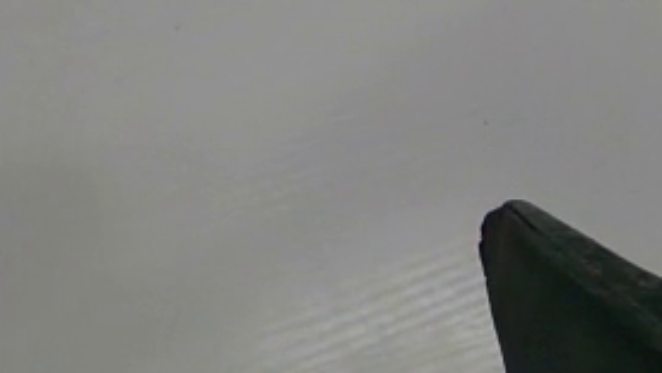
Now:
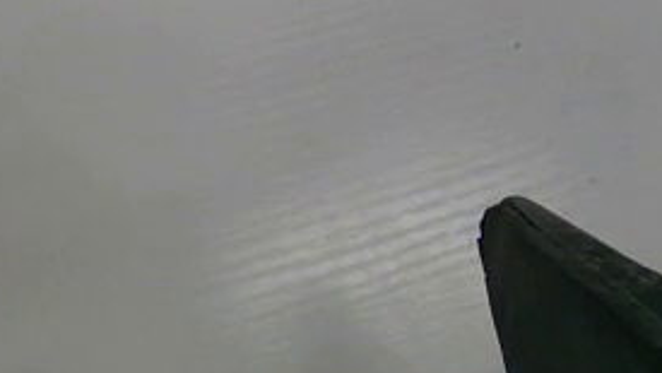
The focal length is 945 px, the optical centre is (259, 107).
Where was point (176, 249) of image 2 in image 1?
[203, 336]
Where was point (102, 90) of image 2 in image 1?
[130, 199]
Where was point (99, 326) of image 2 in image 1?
out of view
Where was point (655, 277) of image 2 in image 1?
on the gripper
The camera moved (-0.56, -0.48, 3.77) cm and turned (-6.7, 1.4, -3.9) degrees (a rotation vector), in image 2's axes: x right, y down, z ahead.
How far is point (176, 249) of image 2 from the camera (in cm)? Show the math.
Same point in image 1: (203, 336)
Lens distortion: small
Corrected for the turn = (203, 336) rotated by (6.7, -1.4, 3.9) degrees = (170, 217)
Disparity in y = 217 − 249 = -32 px
Pixels from centre = 217 − 107 = 110 px
Depth = (focal length × move down − pixels from centre × move ahead) / disparity = (945 × (-0.48) − 110 × 3.77) / (-32) = (-453.6 − 414.7) / (-32) = -868.3 / (-32) = 27.1 cm
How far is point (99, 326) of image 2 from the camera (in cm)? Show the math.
Same point in image 1: out of view, so can't triangulate
Depth ≈ 27.4 cm
